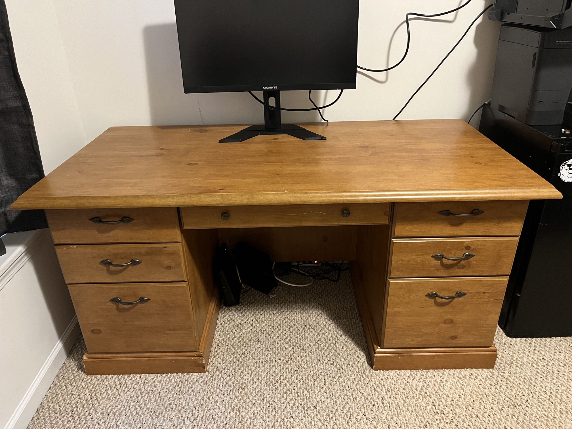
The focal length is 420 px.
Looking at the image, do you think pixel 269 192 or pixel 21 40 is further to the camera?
pixel 21 40

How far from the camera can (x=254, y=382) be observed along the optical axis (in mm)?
1406

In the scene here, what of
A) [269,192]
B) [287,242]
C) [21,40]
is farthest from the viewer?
[287,242]

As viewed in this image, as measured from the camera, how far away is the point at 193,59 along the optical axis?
1.45 metres

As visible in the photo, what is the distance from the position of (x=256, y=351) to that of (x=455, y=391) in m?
0.68

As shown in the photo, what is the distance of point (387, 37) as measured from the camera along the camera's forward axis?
63.1 inches

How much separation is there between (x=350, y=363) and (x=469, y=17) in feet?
4.38

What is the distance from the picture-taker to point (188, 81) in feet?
4.85

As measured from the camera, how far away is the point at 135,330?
1.37 m

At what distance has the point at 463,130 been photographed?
61.7 inches

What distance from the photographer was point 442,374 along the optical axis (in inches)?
55.8

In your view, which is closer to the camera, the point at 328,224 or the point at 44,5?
the point at 328,224

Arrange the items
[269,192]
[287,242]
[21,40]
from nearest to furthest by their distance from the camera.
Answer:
1. [269,192]
2. [21,40]
3. [287,242]

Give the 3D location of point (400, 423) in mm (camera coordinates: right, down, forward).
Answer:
(344, 626, 1263)

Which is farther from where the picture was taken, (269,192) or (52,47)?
(52,47)

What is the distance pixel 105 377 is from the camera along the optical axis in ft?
4.72

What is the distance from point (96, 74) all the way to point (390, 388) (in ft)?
5.17

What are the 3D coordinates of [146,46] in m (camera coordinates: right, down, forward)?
(-0.53, -0.64, 1.61)

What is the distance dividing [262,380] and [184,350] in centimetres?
28

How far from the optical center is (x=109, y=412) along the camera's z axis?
132cm

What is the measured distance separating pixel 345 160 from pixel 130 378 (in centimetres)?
102

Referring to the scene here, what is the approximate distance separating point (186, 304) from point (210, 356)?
0.99ft

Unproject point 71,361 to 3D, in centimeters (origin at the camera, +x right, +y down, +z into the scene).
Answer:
(-77, 53, 151)
